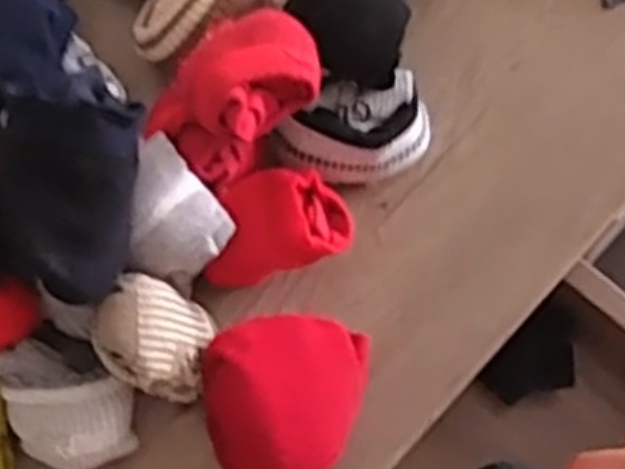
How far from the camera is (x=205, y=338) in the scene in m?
0.532

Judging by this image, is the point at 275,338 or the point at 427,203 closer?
the point at 275,338

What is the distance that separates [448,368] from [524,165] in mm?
122

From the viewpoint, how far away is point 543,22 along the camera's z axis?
591mm

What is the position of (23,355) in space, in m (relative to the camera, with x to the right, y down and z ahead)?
(-0.144, 0.060, 0.508)

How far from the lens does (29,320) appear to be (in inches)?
20.08

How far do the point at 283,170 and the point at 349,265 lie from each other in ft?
0.223

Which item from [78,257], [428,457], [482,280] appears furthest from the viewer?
[428,457]

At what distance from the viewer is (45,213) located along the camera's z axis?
459 mm

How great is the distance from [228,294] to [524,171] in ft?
0.585

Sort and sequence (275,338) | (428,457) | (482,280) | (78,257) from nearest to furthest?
(78,257)
(275,338)
(482,280)
(428,457)

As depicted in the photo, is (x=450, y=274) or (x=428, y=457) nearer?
(x=450, y=274)

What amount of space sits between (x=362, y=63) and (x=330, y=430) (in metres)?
0.189

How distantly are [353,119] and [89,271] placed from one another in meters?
0.165

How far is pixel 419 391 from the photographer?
0.548 metres

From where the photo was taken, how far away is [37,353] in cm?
51.1

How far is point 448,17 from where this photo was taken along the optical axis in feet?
1.937

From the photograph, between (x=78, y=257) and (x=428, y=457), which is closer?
(x=78, y=257)

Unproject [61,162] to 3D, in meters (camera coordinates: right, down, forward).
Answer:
(-0.112, -0.032, 0.458)

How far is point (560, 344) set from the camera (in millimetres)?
657

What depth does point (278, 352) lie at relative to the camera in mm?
507

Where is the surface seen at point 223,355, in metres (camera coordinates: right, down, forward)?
(-0.044, 0.060, 0.504)

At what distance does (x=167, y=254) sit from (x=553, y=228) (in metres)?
0.214
